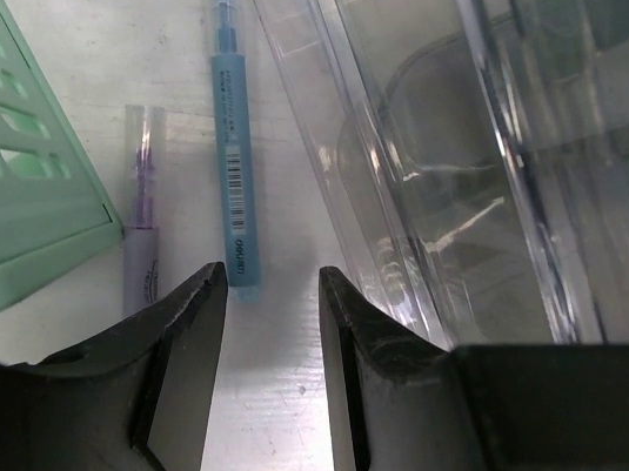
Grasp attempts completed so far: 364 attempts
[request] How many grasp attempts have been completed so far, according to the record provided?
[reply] A total of 364 attempts have been completed so far.
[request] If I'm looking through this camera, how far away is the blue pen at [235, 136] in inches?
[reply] 5.9
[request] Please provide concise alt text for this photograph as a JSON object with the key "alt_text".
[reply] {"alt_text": "View from a gripper with black jaws above a pale surface, showing a blue pen-like item with a barcode, a purple one, part of a green plastic container and a clear plastic container."}
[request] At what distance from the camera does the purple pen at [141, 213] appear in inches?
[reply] 5.7
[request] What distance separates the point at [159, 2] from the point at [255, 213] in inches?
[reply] 3.0
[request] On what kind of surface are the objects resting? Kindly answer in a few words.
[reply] A pale, scuffed flat surface
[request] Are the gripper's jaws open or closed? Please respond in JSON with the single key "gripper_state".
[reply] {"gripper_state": "open"}
